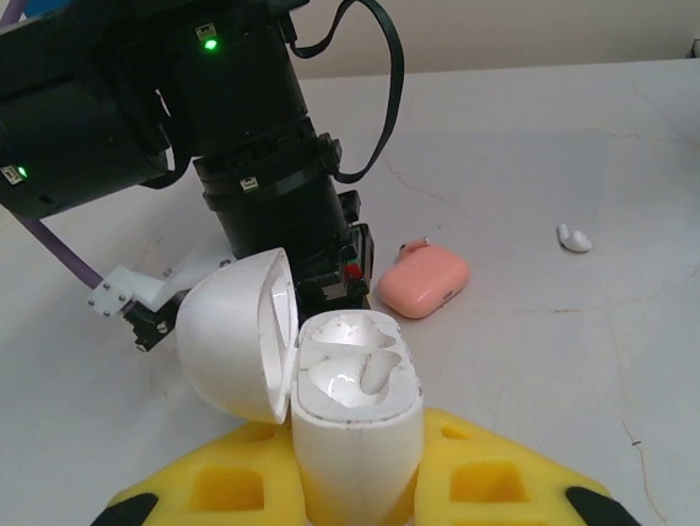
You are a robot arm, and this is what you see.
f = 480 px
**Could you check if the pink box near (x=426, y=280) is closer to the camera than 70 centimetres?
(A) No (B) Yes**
B

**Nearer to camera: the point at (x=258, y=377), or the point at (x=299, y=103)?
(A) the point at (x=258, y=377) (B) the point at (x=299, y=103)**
A

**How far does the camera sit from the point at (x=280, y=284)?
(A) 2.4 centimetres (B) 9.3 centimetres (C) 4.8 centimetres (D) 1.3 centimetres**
B

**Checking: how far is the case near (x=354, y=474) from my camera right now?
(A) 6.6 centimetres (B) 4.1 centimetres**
A

